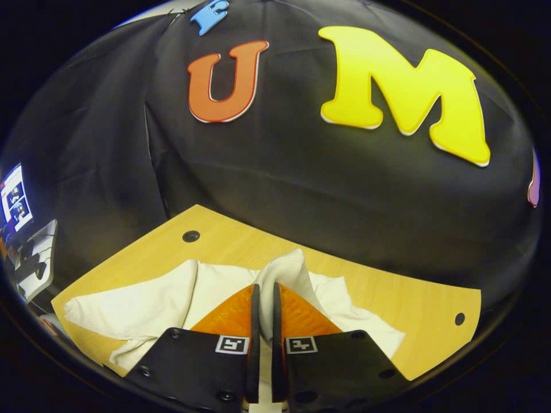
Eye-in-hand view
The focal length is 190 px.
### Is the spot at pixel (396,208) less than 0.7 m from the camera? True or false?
True.

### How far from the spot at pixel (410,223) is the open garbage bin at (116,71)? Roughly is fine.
Open garbage bin not found.

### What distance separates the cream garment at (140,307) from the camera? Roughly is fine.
0.26 m.

